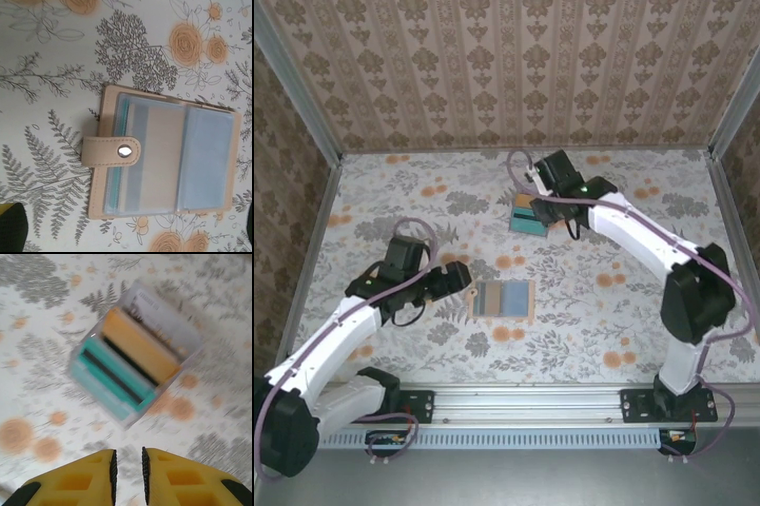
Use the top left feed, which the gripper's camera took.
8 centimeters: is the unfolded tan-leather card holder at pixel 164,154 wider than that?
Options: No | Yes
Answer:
Yes
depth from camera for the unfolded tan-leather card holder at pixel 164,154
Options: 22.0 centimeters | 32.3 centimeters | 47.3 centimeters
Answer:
22.0 centimeters
